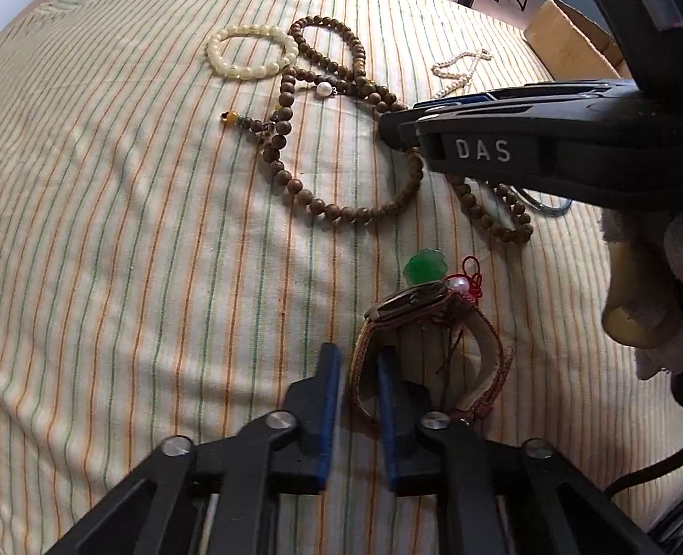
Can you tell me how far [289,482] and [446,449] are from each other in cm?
3.6

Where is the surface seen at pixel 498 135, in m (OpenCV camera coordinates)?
(0.036, -0.032, 0.066)

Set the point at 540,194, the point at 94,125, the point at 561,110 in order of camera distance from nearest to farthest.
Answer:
1. the point at 561,110
2. the point at 94,125
3. the point at 540,194

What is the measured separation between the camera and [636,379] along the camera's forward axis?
0.485ft

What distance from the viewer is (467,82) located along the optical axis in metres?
0.195

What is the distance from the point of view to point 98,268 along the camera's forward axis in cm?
11.5

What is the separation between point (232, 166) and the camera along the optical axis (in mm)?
140

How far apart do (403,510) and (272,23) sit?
0.286 meters

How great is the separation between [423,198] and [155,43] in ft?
0.653

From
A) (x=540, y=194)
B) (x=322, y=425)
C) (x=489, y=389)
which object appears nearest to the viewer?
(x=322, y=425)

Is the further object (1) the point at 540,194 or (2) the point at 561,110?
(1) the point at 540,194

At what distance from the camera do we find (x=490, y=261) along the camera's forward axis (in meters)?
0.149

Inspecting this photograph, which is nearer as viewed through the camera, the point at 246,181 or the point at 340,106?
the point at 246,181

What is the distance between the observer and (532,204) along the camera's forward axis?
169 mm

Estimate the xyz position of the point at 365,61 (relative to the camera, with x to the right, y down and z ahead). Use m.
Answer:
(0.014, -0.136, 0.182)

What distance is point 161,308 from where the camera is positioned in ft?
0.384

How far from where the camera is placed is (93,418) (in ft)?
0.316

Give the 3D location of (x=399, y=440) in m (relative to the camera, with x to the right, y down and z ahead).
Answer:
(0.013, 0.039, 0.074)

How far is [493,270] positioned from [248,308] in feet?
0.360

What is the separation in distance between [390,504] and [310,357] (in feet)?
0.218

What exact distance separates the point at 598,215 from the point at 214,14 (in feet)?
1.017

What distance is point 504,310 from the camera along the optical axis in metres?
0.143

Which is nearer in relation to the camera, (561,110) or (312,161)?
(561,110)
